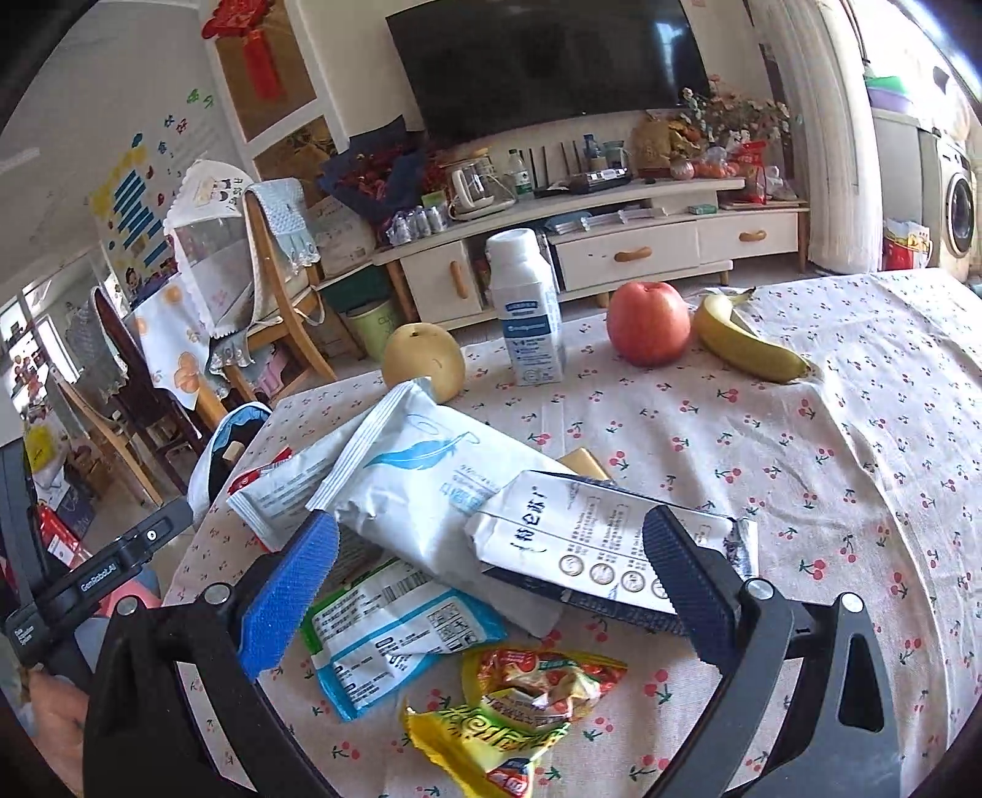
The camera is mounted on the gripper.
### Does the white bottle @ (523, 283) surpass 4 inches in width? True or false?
False

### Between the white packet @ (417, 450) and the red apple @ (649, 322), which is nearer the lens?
The white packet.

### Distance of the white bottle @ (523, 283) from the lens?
Roughly 11.3 inches.

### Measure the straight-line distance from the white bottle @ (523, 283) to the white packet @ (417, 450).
Around 6.5 inches, point to point.

